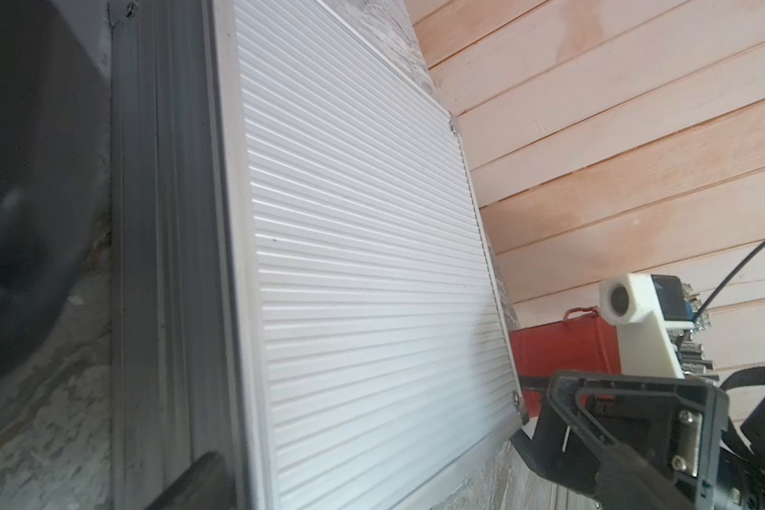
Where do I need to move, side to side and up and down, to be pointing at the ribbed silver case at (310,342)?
Go 3.1 centimetres left and 0.6 centimetres up.
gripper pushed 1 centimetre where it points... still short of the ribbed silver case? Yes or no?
Yes
